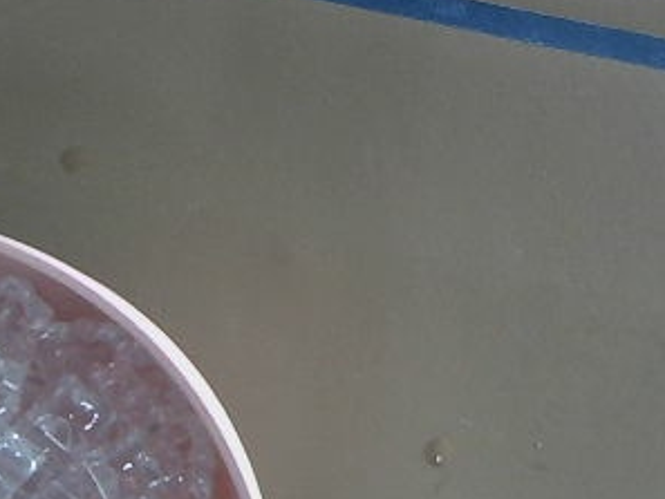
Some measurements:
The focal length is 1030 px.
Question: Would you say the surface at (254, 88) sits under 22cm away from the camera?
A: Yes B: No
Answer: B

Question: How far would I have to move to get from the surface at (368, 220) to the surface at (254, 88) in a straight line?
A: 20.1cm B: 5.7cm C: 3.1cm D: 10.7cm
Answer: B

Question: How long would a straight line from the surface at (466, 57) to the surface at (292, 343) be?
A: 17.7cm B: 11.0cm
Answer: B

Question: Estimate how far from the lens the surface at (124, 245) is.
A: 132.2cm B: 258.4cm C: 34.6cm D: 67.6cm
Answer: C

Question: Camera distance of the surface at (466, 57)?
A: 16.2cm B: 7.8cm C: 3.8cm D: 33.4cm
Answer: D

